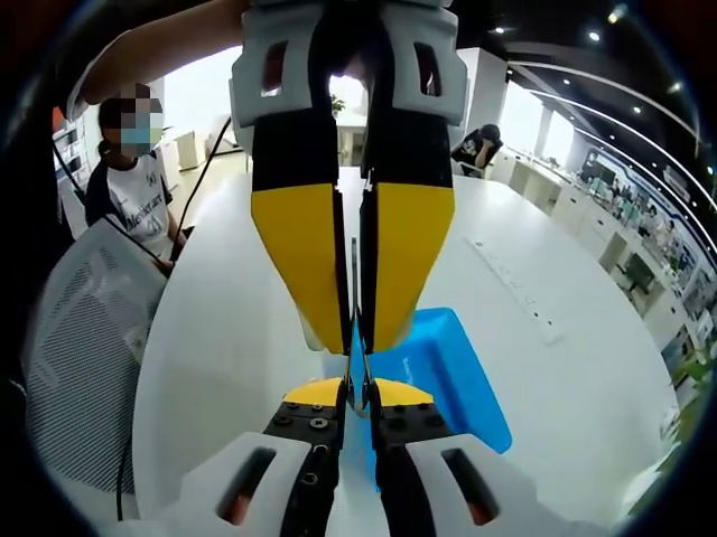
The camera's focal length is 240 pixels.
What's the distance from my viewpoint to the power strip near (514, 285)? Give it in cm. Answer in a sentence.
The power strip near (514, 285) is at a depth of 37.0 centimetres.
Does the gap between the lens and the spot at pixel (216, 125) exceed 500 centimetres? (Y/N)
N
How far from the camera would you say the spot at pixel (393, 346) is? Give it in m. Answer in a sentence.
Measured from the camera, the spot at pixel (393, 346) is 0.068 metres away.
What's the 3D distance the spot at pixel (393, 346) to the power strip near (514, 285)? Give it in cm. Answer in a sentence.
From the spot at pixel (393, 346) to the power strip near (514, 285) it is 40.7 centimetres.
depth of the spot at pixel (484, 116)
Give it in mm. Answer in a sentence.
Looking through the camera, the spot at pixel (484, 116) is about 3027 millimetres away.
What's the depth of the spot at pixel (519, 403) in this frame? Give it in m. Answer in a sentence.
The spot at pixel (519, 403) has a depth from the camera of 0.208 metres.
